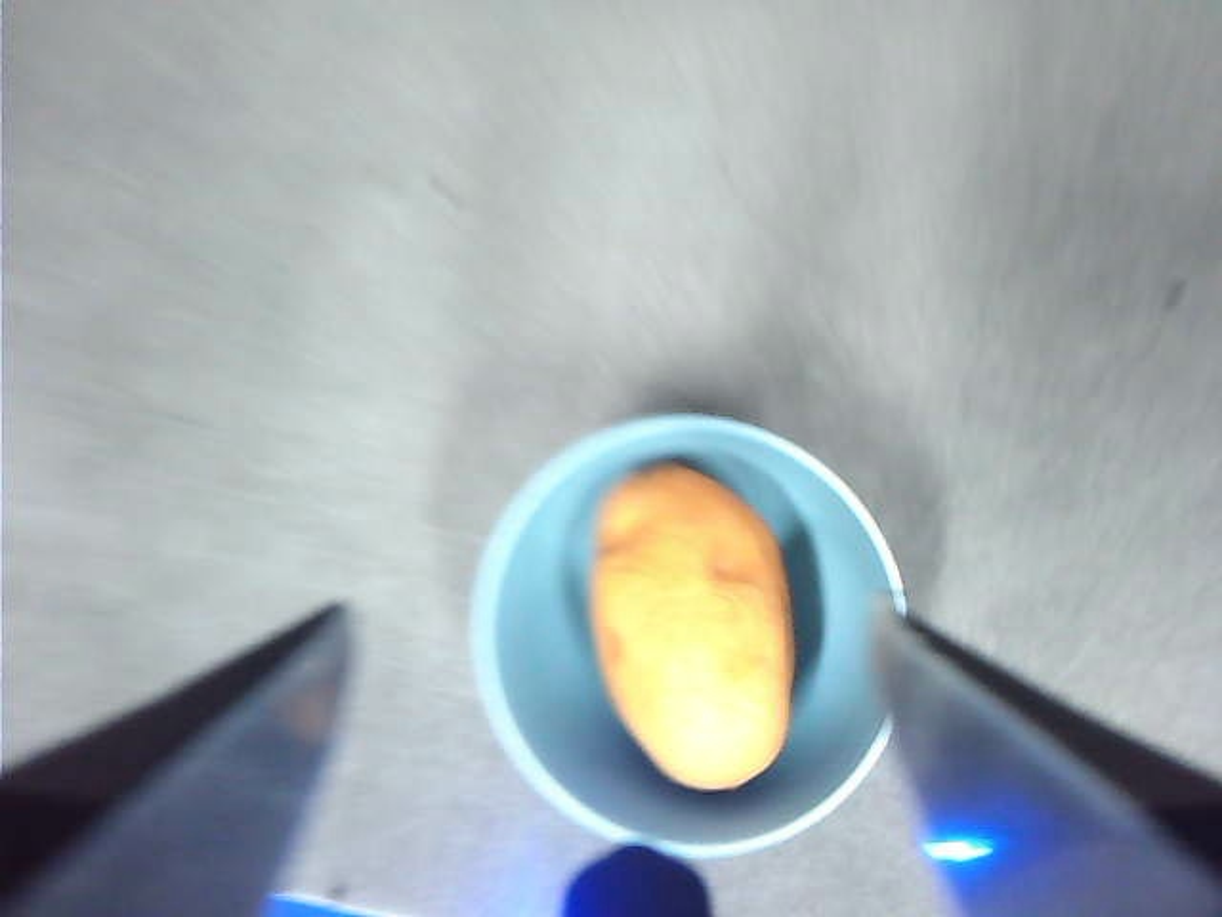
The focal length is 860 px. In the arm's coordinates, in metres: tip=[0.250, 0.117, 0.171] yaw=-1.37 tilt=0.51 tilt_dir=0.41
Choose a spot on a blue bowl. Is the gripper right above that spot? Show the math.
Blue bowl: at (543, 709)
Going straight down, the gripper lands at: (667, 598)
Error right in the image ≈ -0.039 m
Error up in the image ≈ -0.034 m
Image right, in the arm's axes = (cos(yaw), sin(yaw)) = (cos(-1.37), sin(-1.37)) = (0.199, -0.980)
Image up, in the arm's axes = (-sin(yaw), cos(yaw)) = (0.980, 0.199)
Move = error right · image right + error up · image up = -0.039 · (0.199, -0.980) + (-0.034) · (0.980, 0.199) = (-0.041, 0.031) m
Target = tip + move = (0.250, 0.117) + (-0.041, 0.031) = (0.209, 0.148) m
Length of the move = √((-0.041)² + 0.031²) = 0.051 m
Lined up (within 0.02 m)? 0.051 ≥ 0.02, so no
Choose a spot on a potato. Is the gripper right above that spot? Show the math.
Potato: at (694, 625)
Going straight down, the gripper lands at: (667, 598)
Error right in the image ≈ 0.008 m
Error up in the image ≈ -0.008 m
Image right, in the arm's axes = (cos(yaw), sin(yaw)) = (cos(-1.37), sin(-1.37)) = (0.199, -0.980)
Image up, in the arm's axes = (-sin(yaw), cos(yaw)) = (0.980, 0.199)
Move = error right · image right + error up · image up = 0.008 · (0.199, -0.980) + (-0.008) · (0.980, 0.199) = (-0.006, -0.009) m
Target = tip + move = (0.250, 0.117) + (-0.006, -0.009) = (0.244, 0.108) m
Length of the move = √((-0.006)² + (-0.009)²) = 0.011 m
Lined up (within 0.02 m)? 0.011 < 0.02, so yes
